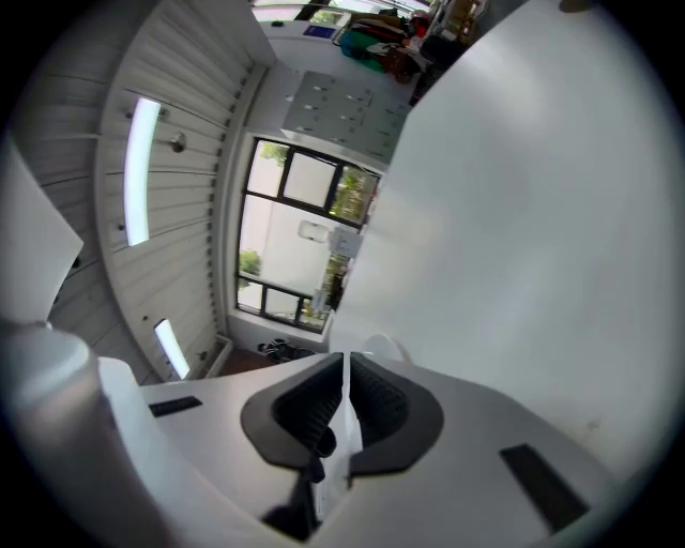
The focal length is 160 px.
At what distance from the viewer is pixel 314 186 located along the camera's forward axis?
2602 millimetres

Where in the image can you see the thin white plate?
(382, 350)

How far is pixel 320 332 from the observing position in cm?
361.4

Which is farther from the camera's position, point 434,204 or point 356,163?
point 356,163

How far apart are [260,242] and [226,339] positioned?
244.5 cm

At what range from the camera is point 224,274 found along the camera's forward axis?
8.903 ft

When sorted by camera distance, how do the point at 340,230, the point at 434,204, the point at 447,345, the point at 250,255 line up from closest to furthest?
the point at 447,345 → the point at 434,204 → the point at 340,230 → the point at 250,255

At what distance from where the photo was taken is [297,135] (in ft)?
5.513

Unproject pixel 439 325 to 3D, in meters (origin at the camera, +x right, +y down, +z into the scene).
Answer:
(0.096, 0.055, 0.147)

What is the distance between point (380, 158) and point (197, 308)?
3815mm

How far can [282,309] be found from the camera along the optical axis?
3427mm

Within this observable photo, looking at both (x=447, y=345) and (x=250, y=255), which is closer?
(x=447, y=345)

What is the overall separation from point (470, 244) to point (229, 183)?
3.173m

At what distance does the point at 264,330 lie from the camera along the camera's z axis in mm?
3215

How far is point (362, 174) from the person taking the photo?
2569 mm

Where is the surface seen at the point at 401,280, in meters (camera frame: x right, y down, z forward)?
(0.088, 0.013, 0.244)

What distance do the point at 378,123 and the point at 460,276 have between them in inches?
91.57

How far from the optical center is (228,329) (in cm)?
317.7
